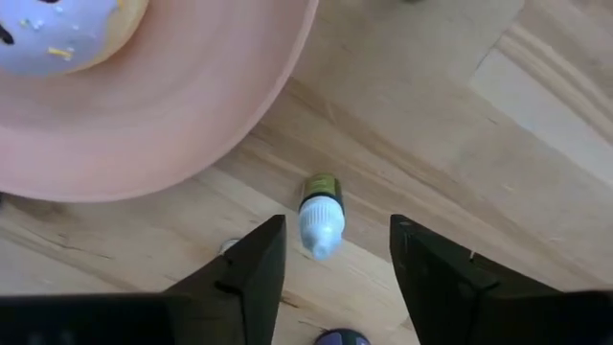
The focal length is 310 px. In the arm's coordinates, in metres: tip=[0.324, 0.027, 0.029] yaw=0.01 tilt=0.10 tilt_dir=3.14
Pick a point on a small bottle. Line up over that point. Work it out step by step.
Small bottle: pixel (322, 212)
Going straight down, the gripper lands at: (341, 226)
Offset right in the picture: about -0.007 m
Offset up in the picture: about 0.004 m
Picture right, in the arm's axes = (cos(yaw), sin(yaw)) = (cos(0.01), sin(0.01)) = (1.000, 0.010)
Picture up, in the arm's axes = (-sin(yaw), cos(yaw)) = (-0.010, 1.000)
Move = offset right * picture right + offset up * picture up = -0.007 * (1.000, 0.010) + 0.004 * (-0.010, 1.000) = (-0.007, 0.004) m
Target = tip + move = (0.324, 0.027) + (-0.007, 0.004) = (0.317, 0.031) m
Distance to move = sqrt((-0.007)^2 + 0.004^2) = 0.008 m
Lined up before the move (within 0.02 m)? 0.008 < 0.02, so yes
